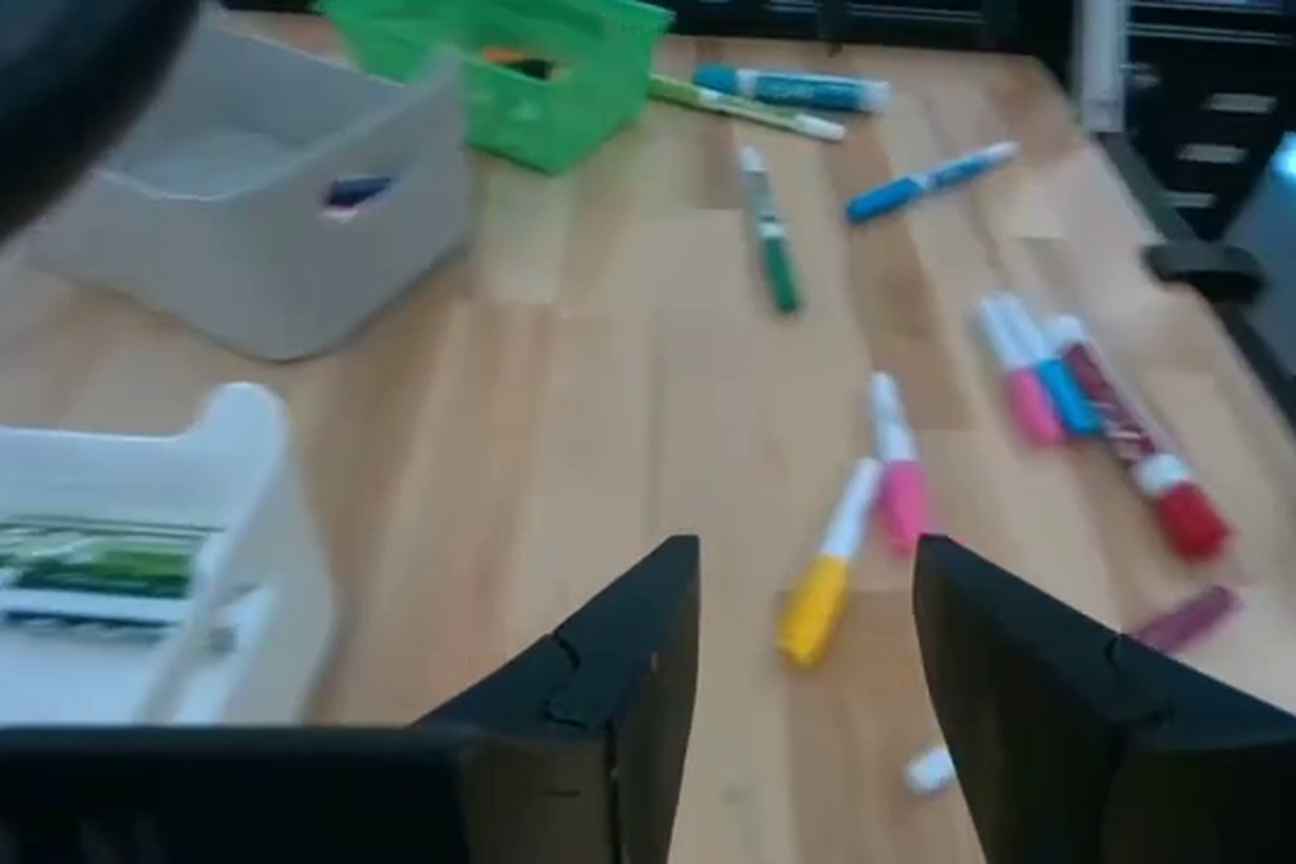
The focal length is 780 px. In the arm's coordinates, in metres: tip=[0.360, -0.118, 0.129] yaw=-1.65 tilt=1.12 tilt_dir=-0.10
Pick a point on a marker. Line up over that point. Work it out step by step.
Marker: at (814, 610)
Spot straight below the gripper: below the image
Offset right in the image: about 0.017 m
Offset up in the image: about 0.072 m
Image right, in the arm's axes = (cos(yaw), sin(yaw)) = (cos(-1.65), sin(-1.65)) = (-0.079, -0.997)
Image up, in the arm's axes = (-sin(yaw), cos(yaw)) = (0.997, -0.079)
Move = offset right * image right + offset up * image up = 0.017 * (-0.079, -0.997) + 0.072 * (0.997, -0.079) = (0.070, -0.023) m
Goal = tip + move = (0.360, -0.118) + (0.070, -0.023) = (0.430, -0.141) m
Distance to move = sqrt(0.070^2 + (-0.023)^2) = 0.074 m
Already lined up (within 0.02 m)? 0.074 >= 0.02, so no
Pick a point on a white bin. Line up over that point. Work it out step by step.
White bin: at (195, 226)
Spot straight below the gripper: below the image
Offset right in the image: about -0.188 m
Offset up in the image: about 0.166 m
Image right, in the arm's axes = (cos(yaw), sin(yaw)) = (cos(-1.65), sin(-1.65)) = (-0.079, -0.997)
Image up, in the arm's axes = (-sin(yaw), cos(yaw)) = (0.997, -0.079)
Move = offset right * image right + offset up * image up = -0.188 * (-0.079, -0.997) + 0.166 * (0.997, -0.079) = (0.180, 0.174) m
Goal = tip + move = (0.360, -0.118) + (0.180, 0.174) = (0.540, 0.056) m
Distance to move = sqrt(0.180^2 + 0.174^2) = 0.250 m
Already lined up (within 0.02 m)? 0.250 >= 0.02, so no
